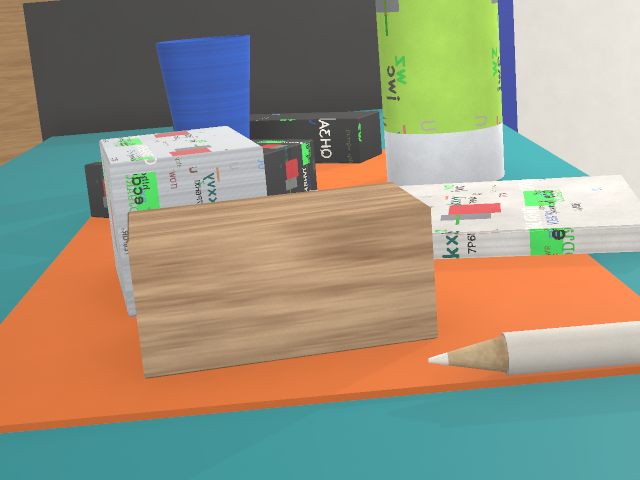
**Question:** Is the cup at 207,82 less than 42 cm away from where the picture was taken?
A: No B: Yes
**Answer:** A

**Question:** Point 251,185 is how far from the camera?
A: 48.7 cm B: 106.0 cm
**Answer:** A

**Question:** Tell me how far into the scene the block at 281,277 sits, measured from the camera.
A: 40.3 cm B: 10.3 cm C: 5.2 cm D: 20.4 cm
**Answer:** A

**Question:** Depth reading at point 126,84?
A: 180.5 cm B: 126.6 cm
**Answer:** B

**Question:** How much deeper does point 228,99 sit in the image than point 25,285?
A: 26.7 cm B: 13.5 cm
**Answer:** A

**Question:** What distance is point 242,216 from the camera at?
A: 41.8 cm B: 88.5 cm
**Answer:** A

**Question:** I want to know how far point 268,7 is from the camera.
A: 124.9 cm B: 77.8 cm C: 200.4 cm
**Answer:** A

